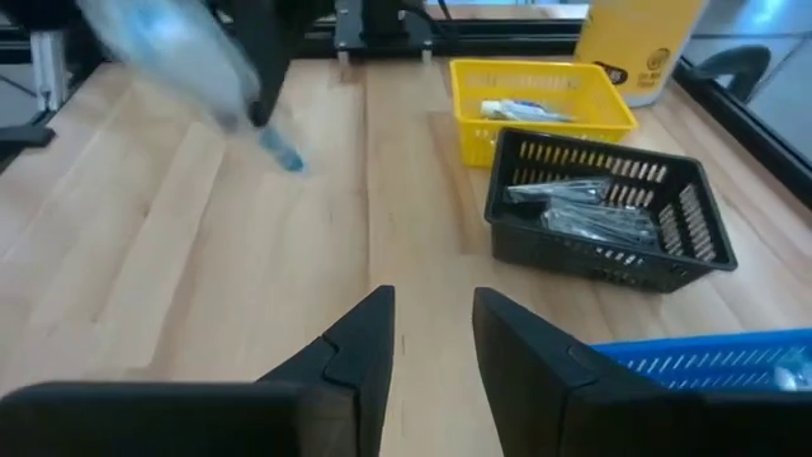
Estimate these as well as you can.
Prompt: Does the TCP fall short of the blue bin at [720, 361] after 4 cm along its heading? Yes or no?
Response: Yes.

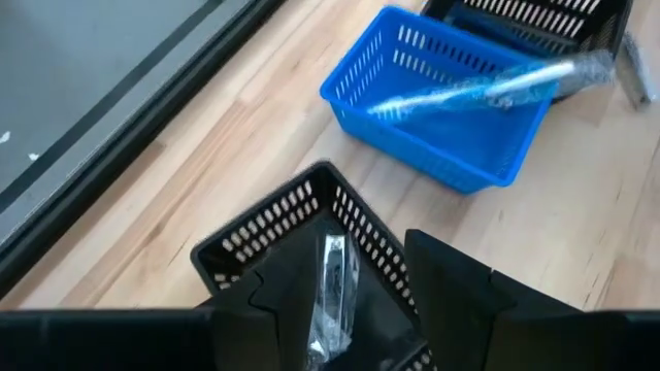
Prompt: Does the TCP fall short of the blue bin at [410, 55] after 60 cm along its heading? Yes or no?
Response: No.

